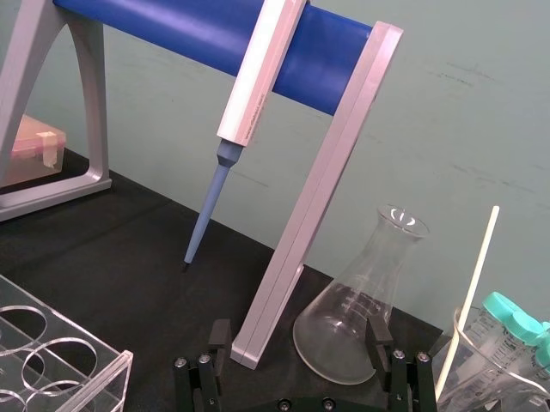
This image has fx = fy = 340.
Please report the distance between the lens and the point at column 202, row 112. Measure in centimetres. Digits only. 71.5
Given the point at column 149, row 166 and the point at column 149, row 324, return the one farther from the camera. point at column 149, row 166
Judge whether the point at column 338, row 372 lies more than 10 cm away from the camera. Yes.
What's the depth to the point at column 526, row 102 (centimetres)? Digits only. 51.1
